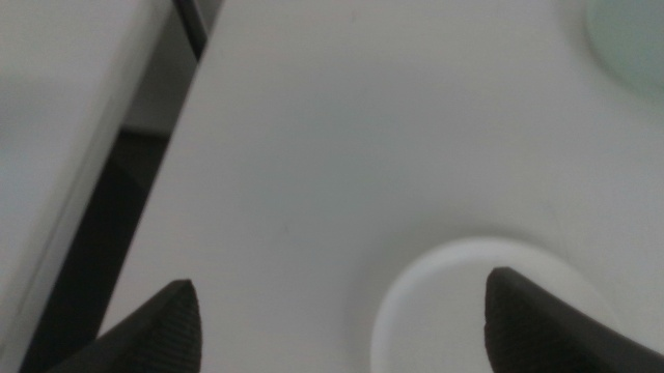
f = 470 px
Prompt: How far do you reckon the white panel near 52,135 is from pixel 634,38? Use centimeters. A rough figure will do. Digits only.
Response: 57

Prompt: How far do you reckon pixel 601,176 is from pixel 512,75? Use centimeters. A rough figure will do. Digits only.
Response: 13

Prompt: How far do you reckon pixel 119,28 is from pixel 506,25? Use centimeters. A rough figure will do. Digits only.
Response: 39

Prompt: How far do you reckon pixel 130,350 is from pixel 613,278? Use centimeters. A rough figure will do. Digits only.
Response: 39

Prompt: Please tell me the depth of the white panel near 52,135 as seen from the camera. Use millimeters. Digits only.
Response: 427

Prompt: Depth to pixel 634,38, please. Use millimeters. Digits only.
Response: 473

